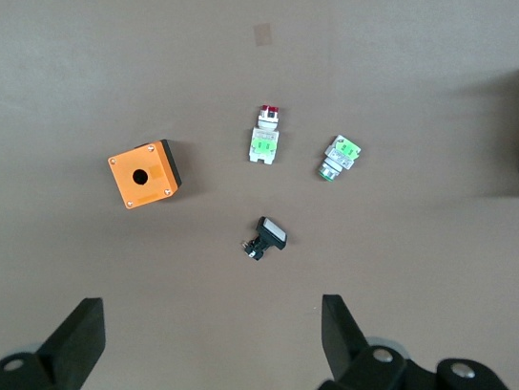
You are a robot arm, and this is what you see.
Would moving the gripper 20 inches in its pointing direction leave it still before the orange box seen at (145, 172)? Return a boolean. False
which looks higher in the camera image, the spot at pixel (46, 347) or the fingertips The fingertips
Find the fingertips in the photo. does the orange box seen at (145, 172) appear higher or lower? Higher
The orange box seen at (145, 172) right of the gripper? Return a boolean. False
